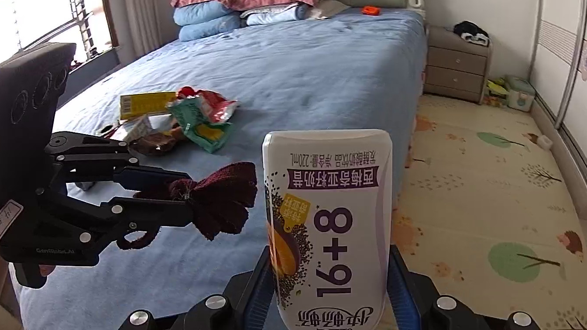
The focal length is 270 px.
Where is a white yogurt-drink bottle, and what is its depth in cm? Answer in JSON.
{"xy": [329, 197], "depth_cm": 9.3}
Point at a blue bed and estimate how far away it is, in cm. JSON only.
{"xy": [308, 75], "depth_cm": 54.6}
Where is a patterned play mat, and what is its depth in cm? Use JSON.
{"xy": [482, 197], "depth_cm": 92.6}
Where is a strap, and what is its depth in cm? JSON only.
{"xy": [225, 197], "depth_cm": 16.1}
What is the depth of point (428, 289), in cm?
8.4
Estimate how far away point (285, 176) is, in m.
0.092
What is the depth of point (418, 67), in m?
0.985
